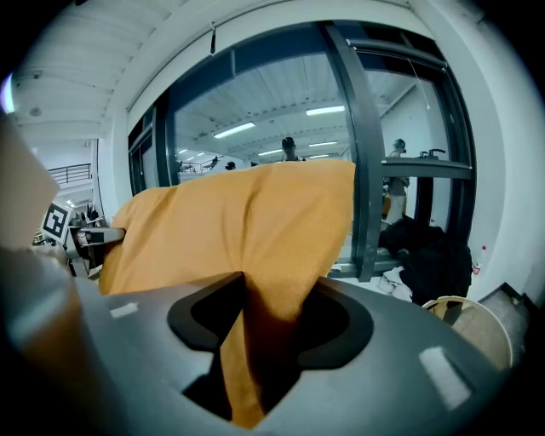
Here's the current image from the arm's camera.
[request] Please tell me the depth of point x=168, y=172 as seen from the camera. A rough figure will do.
[reply] 1.1 metres.
[request] Please tell me the depth of point x=180, y=133 as seen from the camera. A rough figure will do.
[reply] 2.7 metres.
[request] Please tell me the depth of point x=268, y=110 as seen from the camera. A rough figure will do.
[reply] 2.6 metres.
[request] Please tell me the depth of point x=338, y=123 as seen from the camera. A rough figure will do.
[reply] 3.5 metres.
[request] Please tell me the depth of point x=363, y=200 as seen from the camera. A rough figure will do.
[reply] 0.6 metres.
[request] Please tell me the depth of point x=288, y=106 as seen from the camera. A rough figure will do.
[reply] 2.5 metres.
[request] Less than 0.42 metres between the lens and point x=365, y=273? Reply YES or NO.
[reply] NO.
[request] need distance point x=365, y=273 to point x=363, y=200
A rough figure will do.
[reply] 0.4 metres.
